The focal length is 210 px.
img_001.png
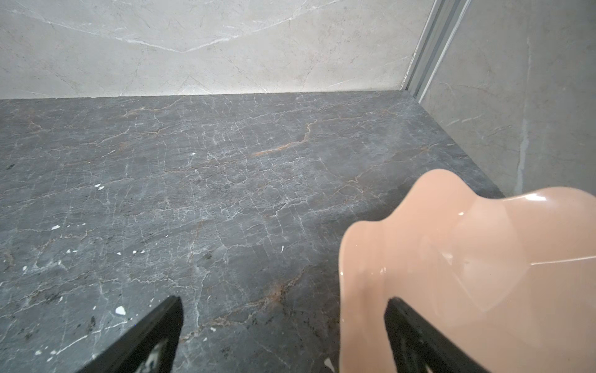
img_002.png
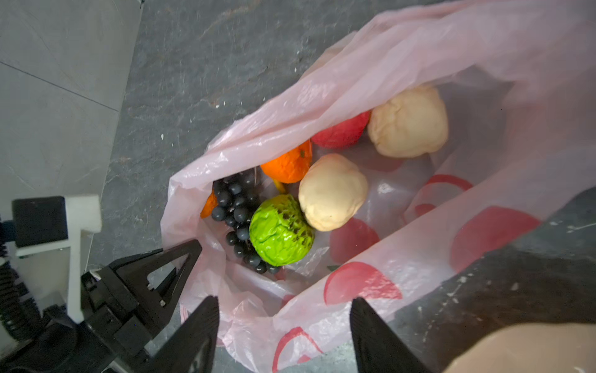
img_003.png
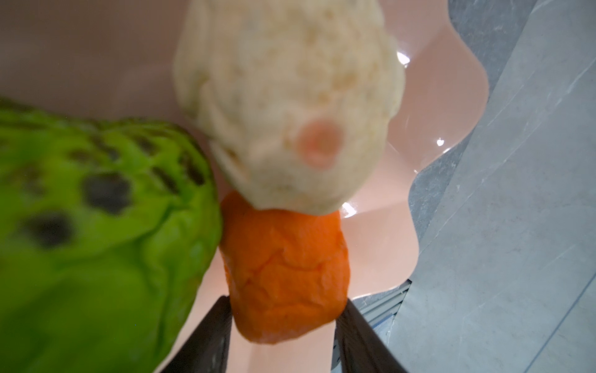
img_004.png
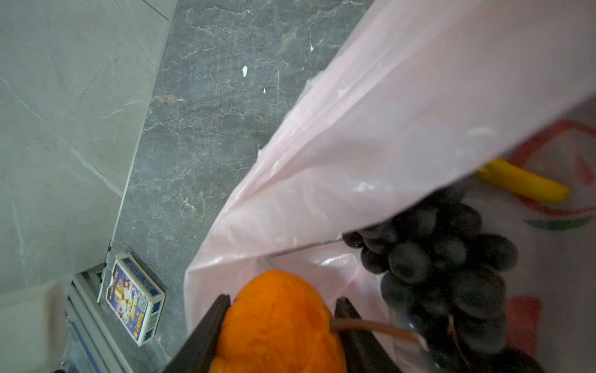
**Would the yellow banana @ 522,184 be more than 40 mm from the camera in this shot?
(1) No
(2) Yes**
(2)

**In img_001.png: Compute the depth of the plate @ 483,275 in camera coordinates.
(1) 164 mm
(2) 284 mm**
(1)

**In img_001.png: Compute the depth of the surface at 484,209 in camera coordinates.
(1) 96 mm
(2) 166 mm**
(2)

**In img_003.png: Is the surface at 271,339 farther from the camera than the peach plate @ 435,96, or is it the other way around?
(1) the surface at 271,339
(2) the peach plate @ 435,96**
(2)

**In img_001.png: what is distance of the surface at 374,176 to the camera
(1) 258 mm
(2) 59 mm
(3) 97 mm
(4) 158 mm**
(1)

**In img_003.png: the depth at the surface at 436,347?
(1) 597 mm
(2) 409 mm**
(2)

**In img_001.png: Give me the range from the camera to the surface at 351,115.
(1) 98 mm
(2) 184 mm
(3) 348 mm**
(3)

